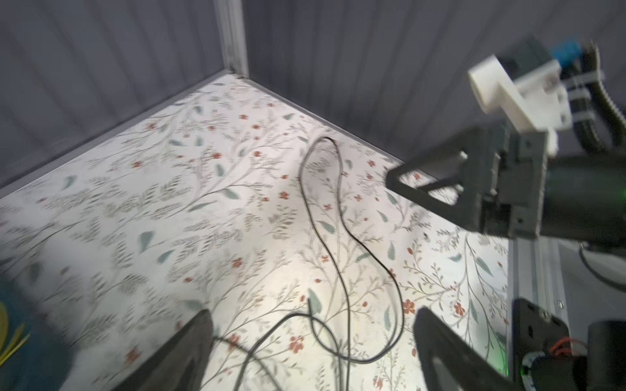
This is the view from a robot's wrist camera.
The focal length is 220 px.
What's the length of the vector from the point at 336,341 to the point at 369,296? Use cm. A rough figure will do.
around 7 centimetres
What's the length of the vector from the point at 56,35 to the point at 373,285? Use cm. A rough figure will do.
around 57 centimetres
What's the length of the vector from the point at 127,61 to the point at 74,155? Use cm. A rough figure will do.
around 18 centimetres
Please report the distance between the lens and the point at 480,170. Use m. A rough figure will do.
around 0.14 metres
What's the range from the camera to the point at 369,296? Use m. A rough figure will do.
around 0.31 metres
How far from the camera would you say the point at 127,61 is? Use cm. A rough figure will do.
around 41 centimetres
